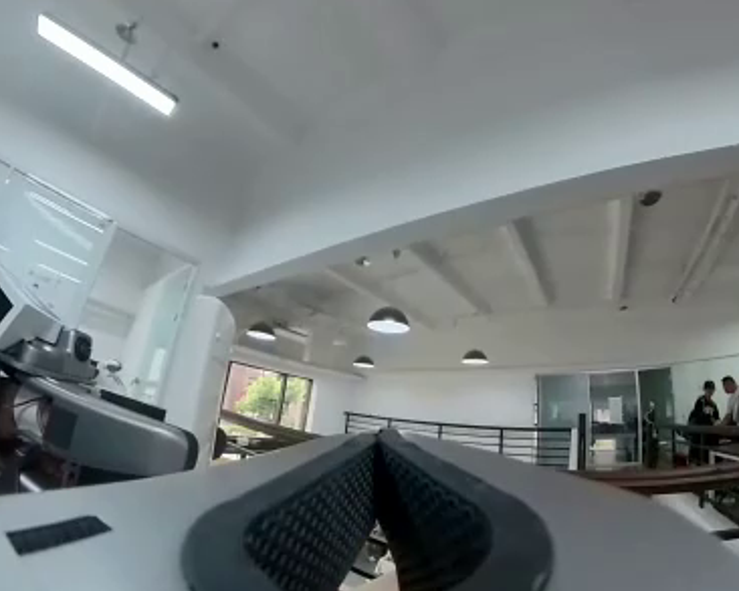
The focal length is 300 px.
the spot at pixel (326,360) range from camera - 6.27 m
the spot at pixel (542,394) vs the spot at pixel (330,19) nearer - the spot at pixel (330,19)
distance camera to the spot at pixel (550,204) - 1.25 m
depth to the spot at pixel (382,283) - 5.37 m
